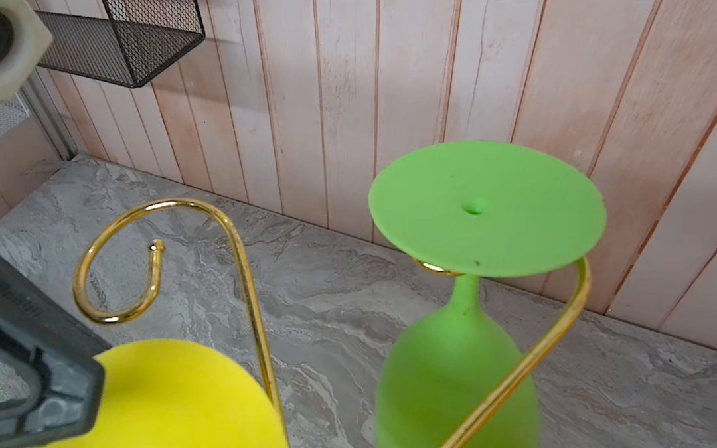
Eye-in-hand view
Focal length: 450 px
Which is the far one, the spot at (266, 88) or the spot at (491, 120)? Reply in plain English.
The spot at (266, 88) is further away.
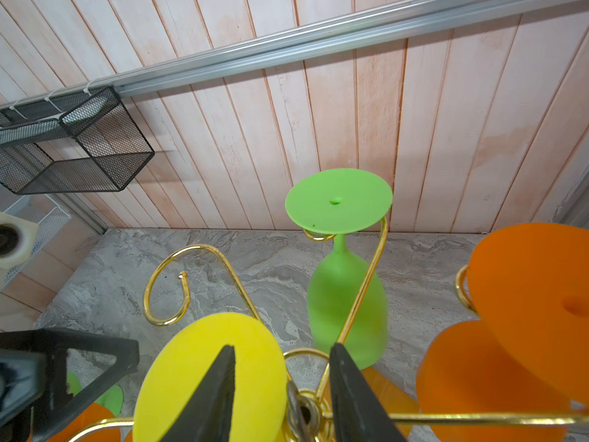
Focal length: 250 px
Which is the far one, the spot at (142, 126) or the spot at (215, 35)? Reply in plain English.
The spot at (142, 126) is further away.
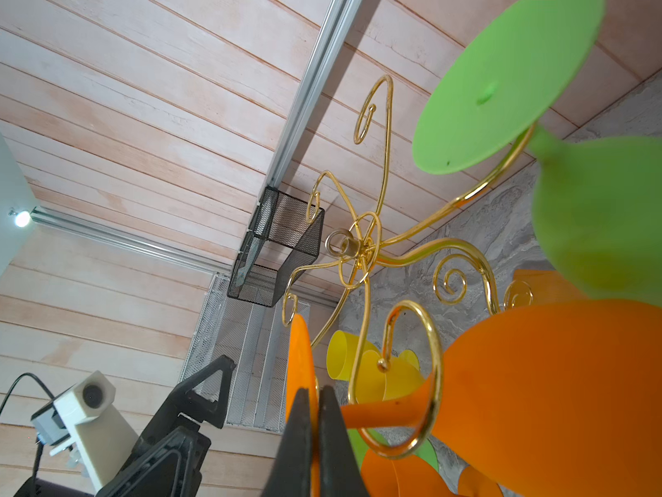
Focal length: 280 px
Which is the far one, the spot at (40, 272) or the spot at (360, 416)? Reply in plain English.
The spot at (40, 272) is further away.
